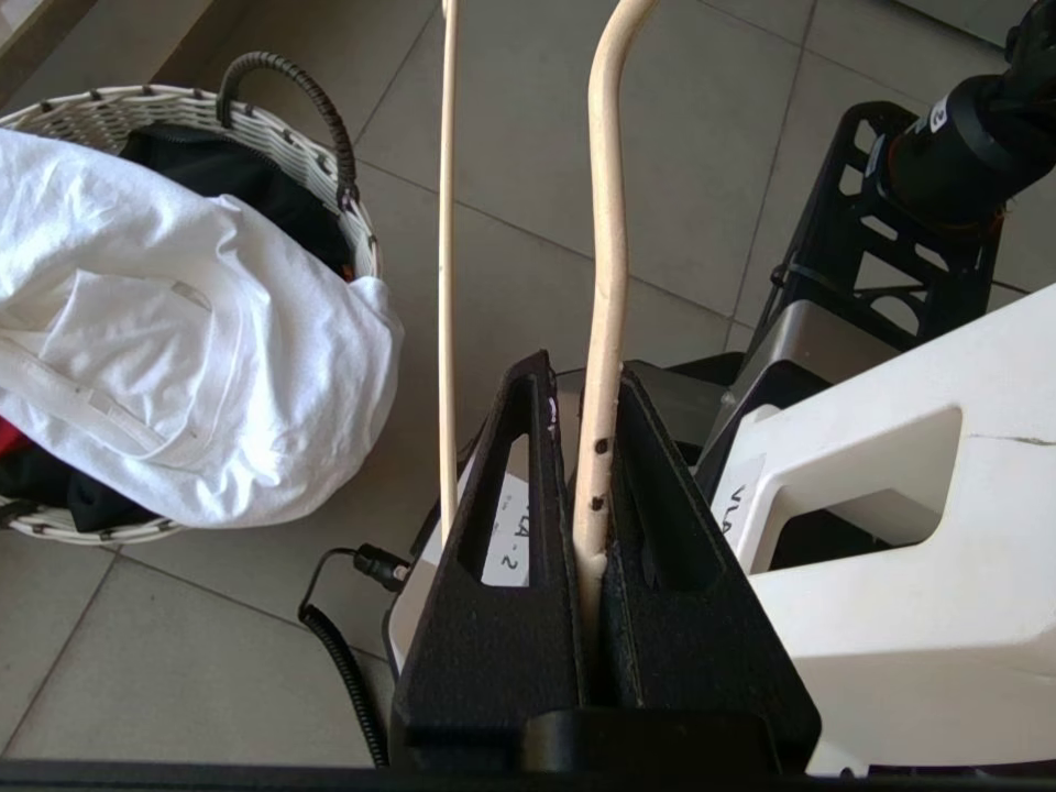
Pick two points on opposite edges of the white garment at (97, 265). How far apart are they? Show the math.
Actual size ≈ 19.4 cm
Edge pixels: (31, 438), (137, 165)
Size in pixels = √((137 - 31)² + (438 - 165)²) = 293 px
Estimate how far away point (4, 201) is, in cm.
43.6
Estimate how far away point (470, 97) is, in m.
1.075
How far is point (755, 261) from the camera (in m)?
1.090
